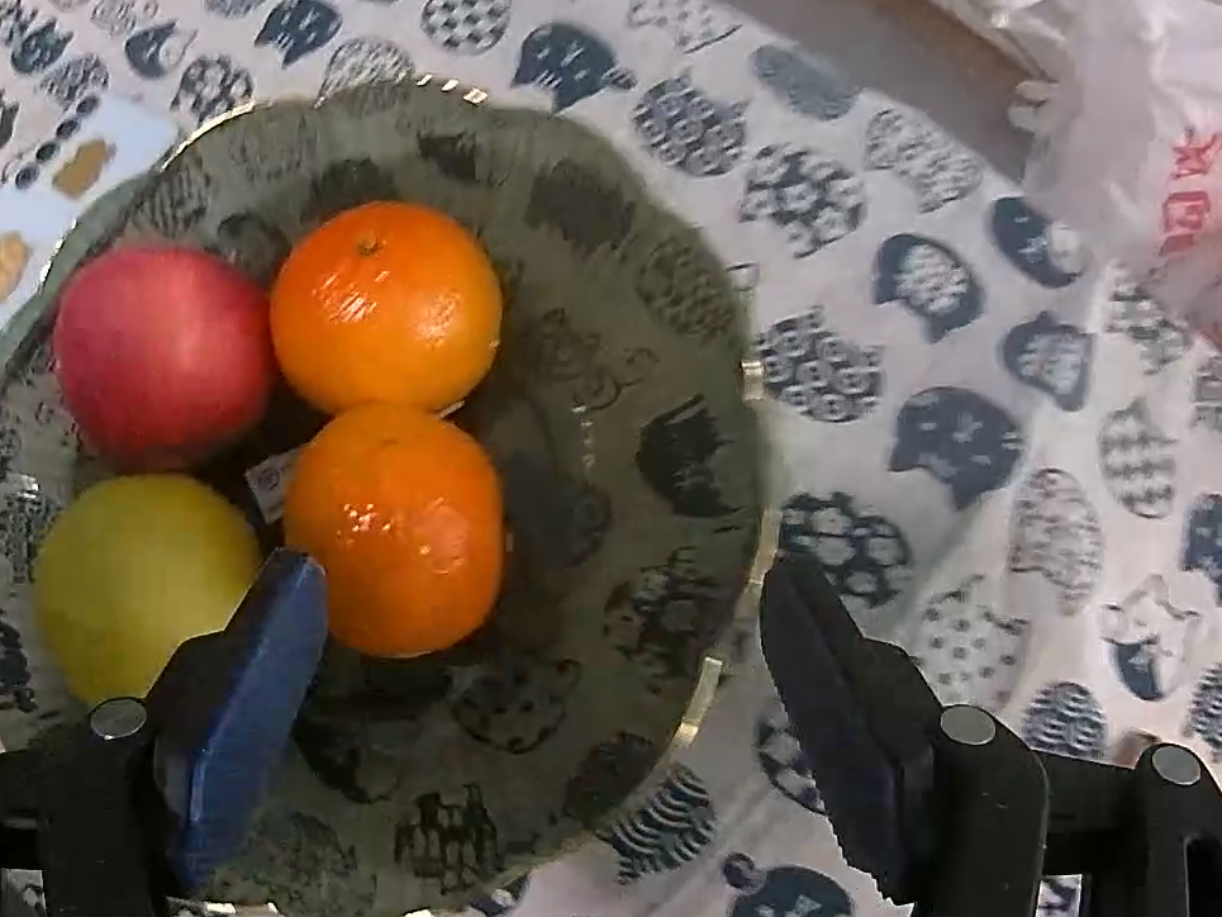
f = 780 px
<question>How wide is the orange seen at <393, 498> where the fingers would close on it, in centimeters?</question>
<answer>5.3 cm</answer>
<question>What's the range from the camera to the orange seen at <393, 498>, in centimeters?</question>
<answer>17.8 cm</answer>
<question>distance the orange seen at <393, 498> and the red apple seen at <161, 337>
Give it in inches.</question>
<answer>3.3 in</answer>
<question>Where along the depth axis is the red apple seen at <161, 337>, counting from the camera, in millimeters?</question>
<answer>198 mm</answer>
